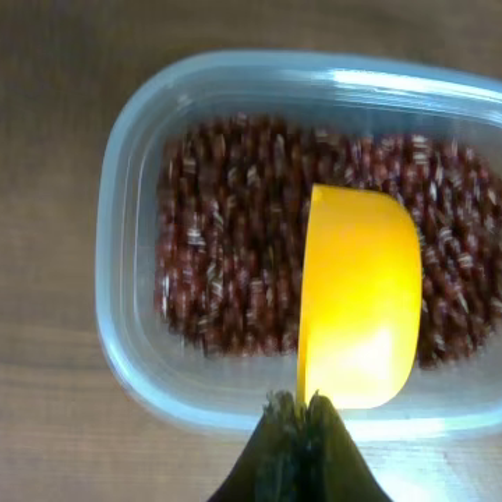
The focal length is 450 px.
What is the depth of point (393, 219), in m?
0.12
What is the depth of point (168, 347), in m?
0.15
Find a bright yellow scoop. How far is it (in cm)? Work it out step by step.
Pixel: (361, 276)
Edge pixels: (354, 407), (367, 191)
Size in pixels = sqrt((367 - 354)^2 + (407 - 191)^2) = 216 px
Physical size: about 5.7 cm
Depth = focal length * physical size / size in pixels = 450 * 5.7 / 216 = 11.9 cm
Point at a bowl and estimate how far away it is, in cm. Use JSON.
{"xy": [356, 95], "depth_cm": 15.1}
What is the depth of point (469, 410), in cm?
15.7
